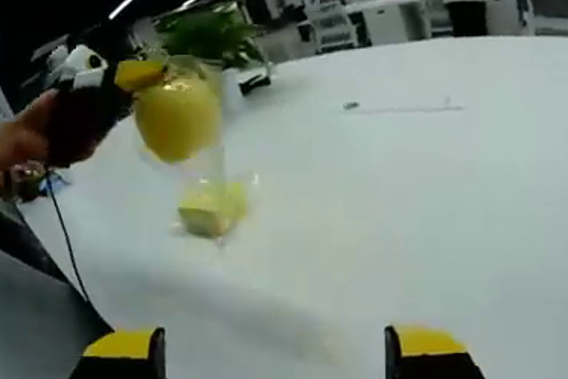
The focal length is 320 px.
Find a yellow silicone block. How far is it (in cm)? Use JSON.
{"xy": [212, 209], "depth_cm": 42.5}
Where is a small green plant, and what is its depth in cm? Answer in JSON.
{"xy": [207, 34], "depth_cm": 80.9}
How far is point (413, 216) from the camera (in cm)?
33.4
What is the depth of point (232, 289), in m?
0.345
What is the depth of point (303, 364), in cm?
24.0
